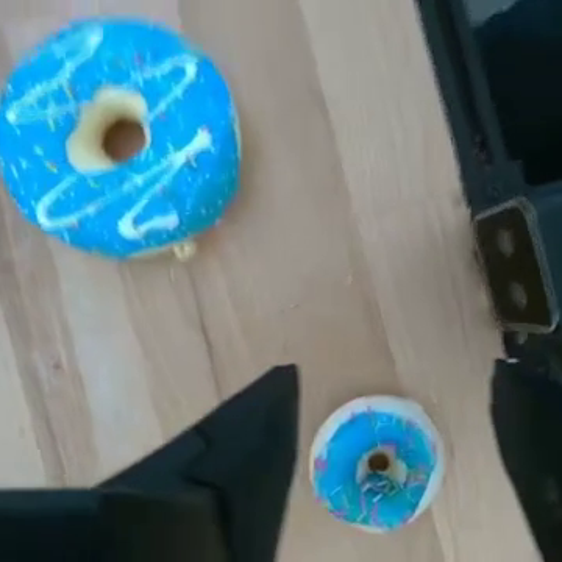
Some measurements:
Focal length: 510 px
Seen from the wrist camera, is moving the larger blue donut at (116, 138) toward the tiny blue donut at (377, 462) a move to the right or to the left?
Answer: Right.
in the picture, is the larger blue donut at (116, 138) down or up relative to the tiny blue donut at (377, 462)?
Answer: Up.
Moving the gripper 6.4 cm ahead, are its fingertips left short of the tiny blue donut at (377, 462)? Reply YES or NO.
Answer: NO.
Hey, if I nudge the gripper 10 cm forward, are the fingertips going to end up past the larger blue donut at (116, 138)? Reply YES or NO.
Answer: YES.
